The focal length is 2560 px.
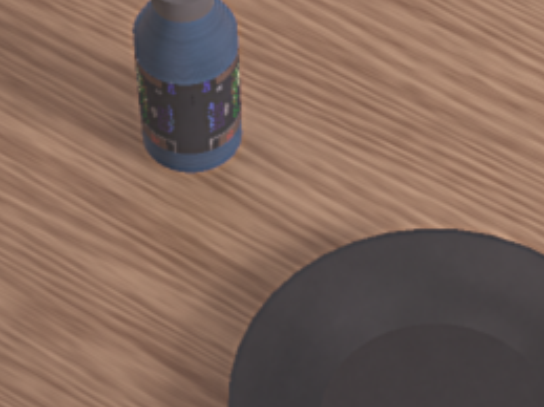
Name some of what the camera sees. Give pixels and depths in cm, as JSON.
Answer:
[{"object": "plate", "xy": [437, 403], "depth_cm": 119.7}, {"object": "bottle", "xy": [187, 70], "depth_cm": 122.7}]

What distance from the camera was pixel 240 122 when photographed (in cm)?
129.0

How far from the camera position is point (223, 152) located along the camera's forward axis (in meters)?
1.286

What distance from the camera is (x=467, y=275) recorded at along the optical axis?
4.031ft

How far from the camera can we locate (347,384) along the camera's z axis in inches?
47.42
